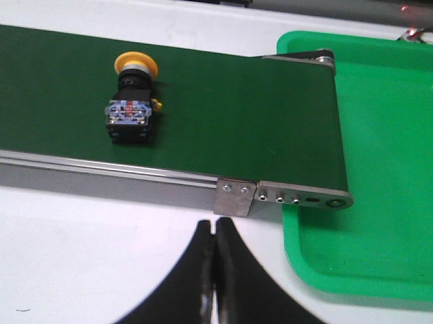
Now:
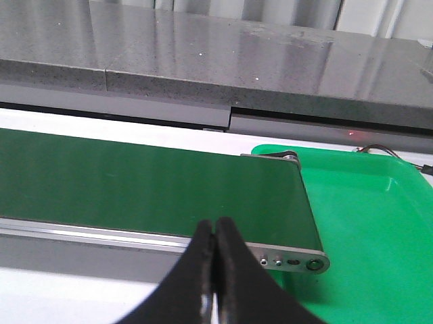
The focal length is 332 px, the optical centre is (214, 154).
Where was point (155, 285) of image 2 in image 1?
[167, 206]
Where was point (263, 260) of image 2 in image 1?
[279, 199]
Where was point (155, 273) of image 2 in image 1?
[167, 195]
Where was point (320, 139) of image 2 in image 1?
[364, 17]
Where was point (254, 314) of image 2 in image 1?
on the gripper
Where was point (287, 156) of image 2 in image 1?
[321, 58]
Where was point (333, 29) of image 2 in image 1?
out of view
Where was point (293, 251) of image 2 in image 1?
[314, 191]
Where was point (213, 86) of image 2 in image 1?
out of view
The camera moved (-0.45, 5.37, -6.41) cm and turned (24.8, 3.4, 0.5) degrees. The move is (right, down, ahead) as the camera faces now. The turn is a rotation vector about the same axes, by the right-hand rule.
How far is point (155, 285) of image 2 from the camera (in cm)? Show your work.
In image 1: (167, 206)
Lens distortion: small
With the camera's turn undone = (167, 206) rotated by (-24.8, -3.4, -0.5) degrees = (137, 378)
Shift in y = 378 − 285 = 93 px
Pixels from centre = 378 − 154 = 224 px
Depth = (focal length × move down − pixels from centre × move ahead) ÷ shift = (332 × 5.37 − 224 × (-6.41)) ÷ 93 = (1782.84 − (-1435.84)) ÷ 93 = 3218.68 ÷ 93 = 34.6 cm
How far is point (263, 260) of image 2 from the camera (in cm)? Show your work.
In image 1: (279, 199)
Lens distortion: small
With the camera's turn undone = (279, 199) rotated by (-24.8, -3.4, -0.5) degrees = (269, 364)
Shift in y = 364 − 260 = 104 px
Pixels from centre = 364 − 154 = 210 px
Depth = (focal length × move down − pixels from centre × move ahead) ÷ shift = (332 × 5.37 − 210 × (-6.41)) ÷ 104 = (1782.84 − (-1346.1)) ÷ 104 = 3128.94 ÷ 104 = 30.1 cm
